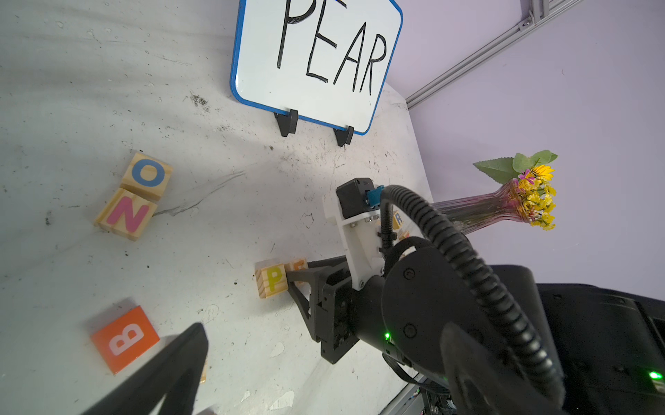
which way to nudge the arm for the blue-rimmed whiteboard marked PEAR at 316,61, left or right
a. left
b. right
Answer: a. left
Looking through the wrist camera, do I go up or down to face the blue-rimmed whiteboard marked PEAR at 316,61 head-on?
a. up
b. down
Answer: a. up
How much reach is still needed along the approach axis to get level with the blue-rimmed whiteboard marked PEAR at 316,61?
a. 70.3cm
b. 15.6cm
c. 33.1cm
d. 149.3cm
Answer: c. 33.1cm
